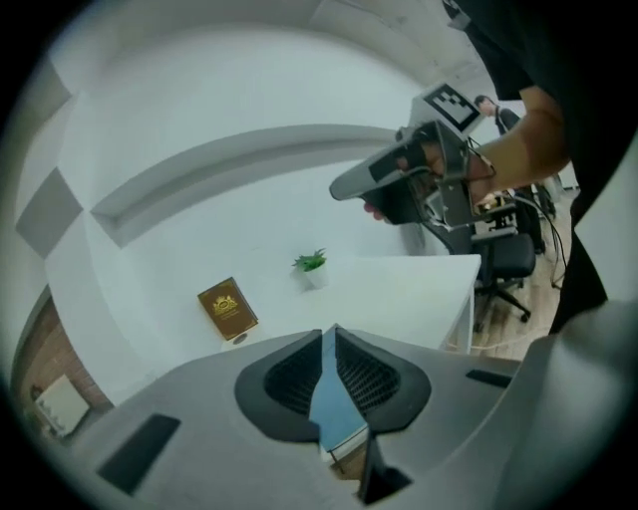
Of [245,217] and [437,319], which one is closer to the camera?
[437,319]

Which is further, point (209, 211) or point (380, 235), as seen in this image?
point (380, 235)

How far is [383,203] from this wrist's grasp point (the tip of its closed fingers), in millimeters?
146

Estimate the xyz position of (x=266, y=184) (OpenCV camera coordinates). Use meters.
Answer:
(-0.259, -0.326, 0.640)

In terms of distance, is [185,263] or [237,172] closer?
[185,263]

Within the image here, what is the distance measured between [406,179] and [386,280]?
0.406 m

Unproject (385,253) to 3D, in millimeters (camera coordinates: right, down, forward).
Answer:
(420, -9, 963)

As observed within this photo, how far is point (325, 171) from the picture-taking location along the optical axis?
77.7 cm

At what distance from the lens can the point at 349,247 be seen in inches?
32.83

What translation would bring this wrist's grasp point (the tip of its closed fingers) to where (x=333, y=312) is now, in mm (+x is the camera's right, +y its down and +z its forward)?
(28, 133, 357)

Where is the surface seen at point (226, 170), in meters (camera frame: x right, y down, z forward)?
(-0.428, -0.377, 0.557)

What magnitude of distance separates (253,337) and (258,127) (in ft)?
2.671

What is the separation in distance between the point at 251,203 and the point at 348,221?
1.682 ft

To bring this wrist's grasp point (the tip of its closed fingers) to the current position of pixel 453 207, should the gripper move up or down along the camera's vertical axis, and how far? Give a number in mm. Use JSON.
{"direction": "up", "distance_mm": 101}

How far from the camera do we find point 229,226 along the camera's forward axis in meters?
0.572

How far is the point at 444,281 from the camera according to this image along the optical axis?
340mm

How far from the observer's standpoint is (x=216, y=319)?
502mm

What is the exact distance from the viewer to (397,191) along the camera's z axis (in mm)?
160

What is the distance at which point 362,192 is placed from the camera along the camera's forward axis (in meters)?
0.149

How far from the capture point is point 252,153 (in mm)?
604

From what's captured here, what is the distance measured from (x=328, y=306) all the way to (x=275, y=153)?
29.42 inches

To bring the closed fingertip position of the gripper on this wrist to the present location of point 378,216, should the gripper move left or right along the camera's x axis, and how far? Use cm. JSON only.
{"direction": "right", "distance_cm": 6.4}

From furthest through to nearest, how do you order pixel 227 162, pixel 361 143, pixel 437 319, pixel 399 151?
pixel 361 143 → pixel 227 162 → pixel 437 319 → pixel 399 151

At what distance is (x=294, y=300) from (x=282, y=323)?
0.156 meters

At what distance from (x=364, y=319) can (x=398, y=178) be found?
1.148ft

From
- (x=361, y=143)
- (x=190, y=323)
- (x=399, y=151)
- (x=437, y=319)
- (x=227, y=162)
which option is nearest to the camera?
(x=399, y=151)

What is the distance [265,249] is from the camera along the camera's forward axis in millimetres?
640
